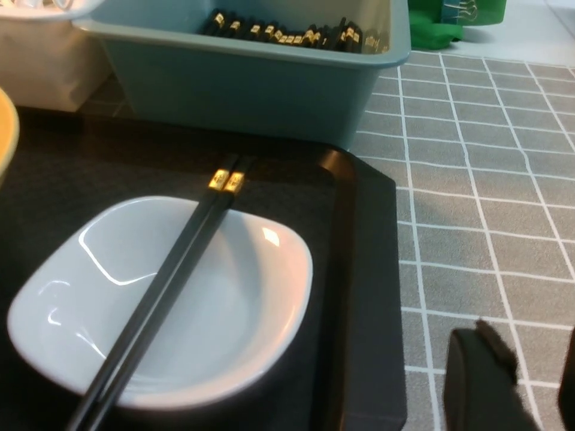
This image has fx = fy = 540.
<question>which is nearer, the chopsticks @ (171, 281) or the blue box @ (256, 84)</question>
<answer>the chopsticks</answer>
<question>Which one's further back, point (15, 304) or the grey table @ (531, 198)?</question>
<answer>the grey table @ (531, 198)</answer>
<question>What is the distance between the blue box @ (256, 84) and point (50, 61), measured point to point?</question>
<answer>14.5cm</answer>
<question>How far does the camera sit from point (185, 97)?</question>
<answer>39.1cm</answer>
<question>How far from the camera would you say point (88, 187) is?</question>
<answer>36.5cm</answer>
